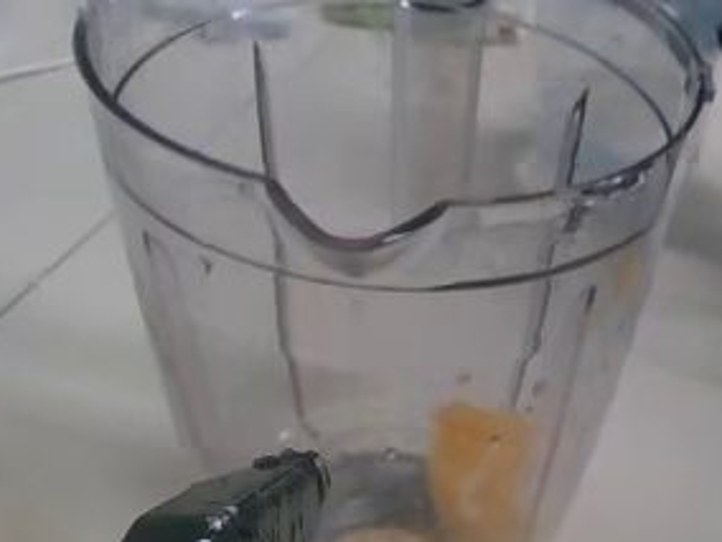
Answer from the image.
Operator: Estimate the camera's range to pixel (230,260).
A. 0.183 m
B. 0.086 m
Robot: A.
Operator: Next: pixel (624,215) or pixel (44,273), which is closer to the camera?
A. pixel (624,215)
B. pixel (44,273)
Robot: A.
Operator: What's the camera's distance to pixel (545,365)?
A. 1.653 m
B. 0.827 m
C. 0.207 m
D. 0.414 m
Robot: C.
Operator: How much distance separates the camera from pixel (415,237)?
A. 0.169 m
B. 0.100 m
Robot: A.
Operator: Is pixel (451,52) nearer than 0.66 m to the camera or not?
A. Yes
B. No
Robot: A.
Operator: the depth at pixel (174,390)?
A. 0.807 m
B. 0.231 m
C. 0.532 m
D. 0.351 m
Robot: B.
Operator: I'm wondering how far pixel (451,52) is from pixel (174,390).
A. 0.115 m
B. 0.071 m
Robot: A.
